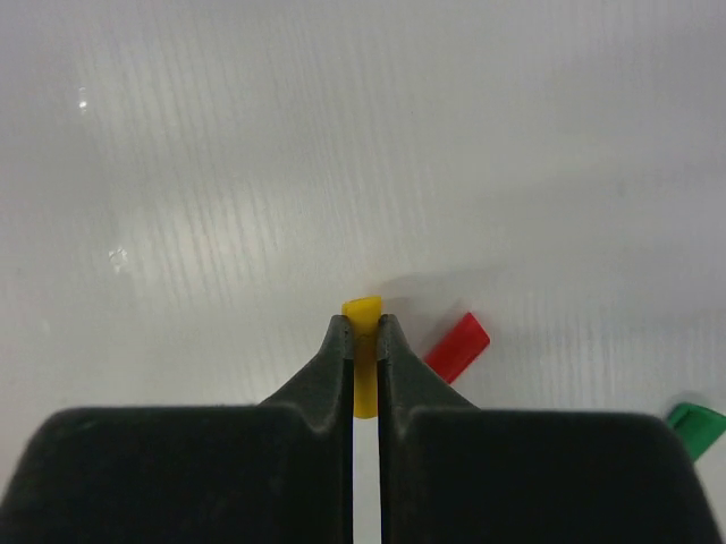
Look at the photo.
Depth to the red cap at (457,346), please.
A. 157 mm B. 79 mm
A
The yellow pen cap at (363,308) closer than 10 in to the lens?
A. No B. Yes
B
